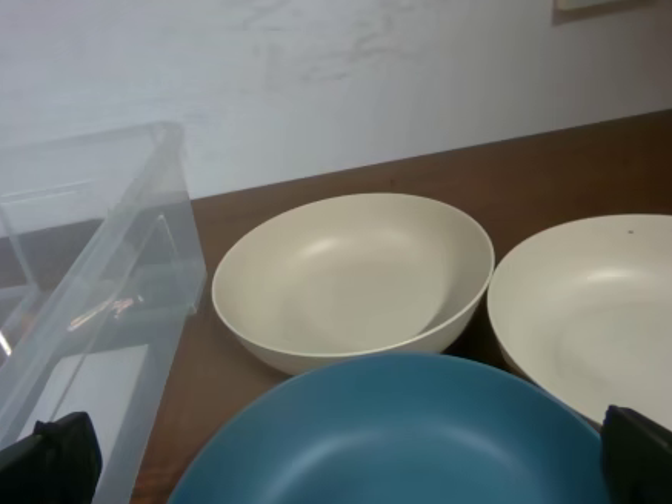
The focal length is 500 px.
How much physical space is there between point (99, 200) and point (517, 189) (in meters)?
0.403

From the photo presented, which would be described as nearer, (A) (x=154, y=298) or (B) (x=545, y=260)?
(A) (x=154, y=298)

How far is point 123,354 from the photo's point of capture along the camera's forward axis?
11.45 inches

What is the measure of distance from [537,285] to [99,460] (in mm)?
314

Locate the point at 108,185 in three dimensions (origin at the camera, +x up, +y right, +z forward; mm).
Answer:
(58, -197, 430)

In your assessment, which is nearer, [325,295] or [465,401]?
[465,401]

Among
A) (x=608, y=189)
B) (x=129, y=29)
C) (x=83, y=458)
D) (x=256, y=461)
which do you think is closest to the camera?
(x=83, y=458)

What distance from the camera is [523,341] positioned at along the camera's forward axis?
31.9cm

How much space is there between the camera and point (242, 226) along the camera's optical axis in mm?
538

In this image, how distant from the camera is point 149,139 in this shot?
407 mm

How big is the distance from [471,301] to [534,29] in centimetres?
40.7

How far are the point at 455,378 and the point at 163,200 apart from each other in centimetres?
22.1

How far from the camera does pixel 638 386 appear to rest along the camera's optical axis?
0.292 meters

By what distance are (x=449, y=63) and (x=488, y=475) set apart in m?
0.461

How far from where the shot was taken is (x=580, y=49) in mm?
578

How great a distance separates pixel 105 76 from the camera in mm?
540

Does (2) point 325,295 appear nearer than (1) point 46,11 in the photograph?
Yes

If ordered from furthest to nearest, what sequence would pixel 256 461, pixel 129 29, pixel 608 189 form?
1. pixel 129 29
2. pixel 608 189
3. pixel 256 461

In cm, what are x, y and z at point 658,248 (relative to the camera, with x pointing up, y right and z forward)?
(0.3, 23.1, 35.4)

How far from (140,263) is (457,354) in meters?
0.213

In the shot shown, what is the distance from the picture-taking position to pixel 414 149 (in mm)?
621

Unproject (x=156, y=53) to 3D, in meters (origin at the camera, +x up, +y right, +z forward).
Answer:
(0.213, -0.192, 0.533)

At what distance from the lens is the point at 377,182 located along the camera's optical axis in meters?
0.580
